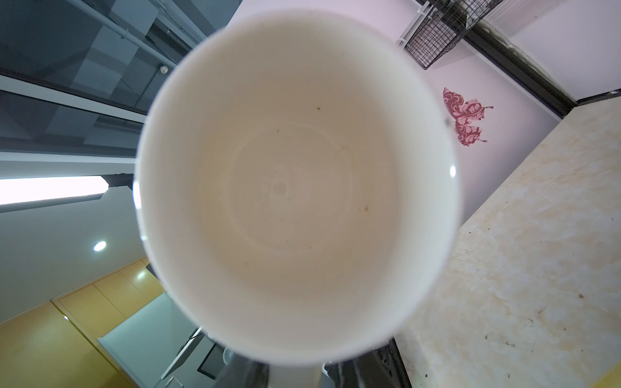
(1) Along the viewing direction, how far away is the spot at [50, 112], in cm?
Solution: Maybe 176 centimetres.
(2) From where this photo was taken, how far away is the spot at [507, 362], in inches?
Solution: Maybe 13 inches.
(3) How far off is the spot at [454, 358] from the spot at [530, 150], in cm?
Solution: Roughly 59 centimetres.
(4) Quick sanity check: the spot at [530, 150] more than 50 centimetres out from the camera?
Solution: yes
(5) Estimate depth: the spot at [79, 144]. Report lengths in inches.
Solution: That's 81 inches.
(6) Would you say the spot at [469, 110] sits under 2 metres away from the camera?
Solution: yes
